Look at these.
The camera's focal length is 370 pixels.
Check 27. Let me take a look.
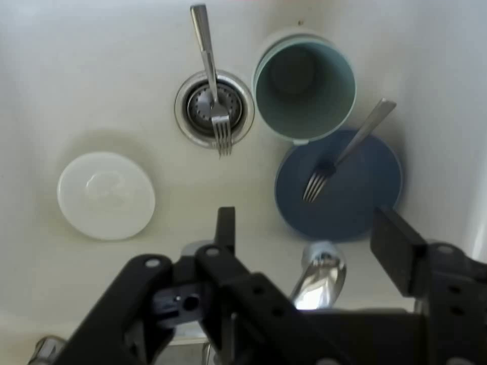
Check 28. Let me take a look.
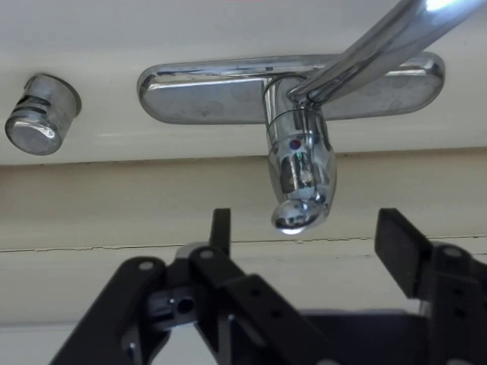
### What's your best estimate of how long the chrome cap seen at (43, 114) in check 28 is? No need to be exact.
7 cm.

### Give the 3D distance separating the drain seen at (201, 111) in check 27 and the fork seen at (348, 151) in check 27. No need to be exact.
21 cm.

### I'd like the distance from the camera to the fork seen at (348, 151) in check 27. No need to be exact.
47 cm.

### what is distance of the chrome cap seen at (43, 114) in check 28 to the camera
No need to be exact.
28 cm.

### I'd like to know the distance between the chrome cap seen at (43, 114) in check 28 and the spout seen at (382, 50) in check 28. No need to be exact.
24 cm.

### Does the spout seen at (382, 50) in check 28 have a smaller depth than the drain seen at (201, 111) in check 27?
Yes.

